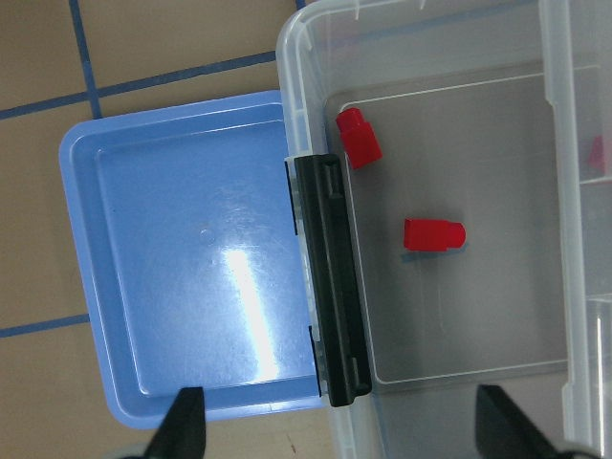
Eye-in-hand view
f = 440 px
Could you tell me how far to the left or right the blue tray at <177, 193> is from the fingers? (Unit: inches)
left 6.1 in

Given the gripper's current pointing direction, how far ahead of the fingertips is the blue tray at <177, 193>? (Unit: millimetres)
331 mm

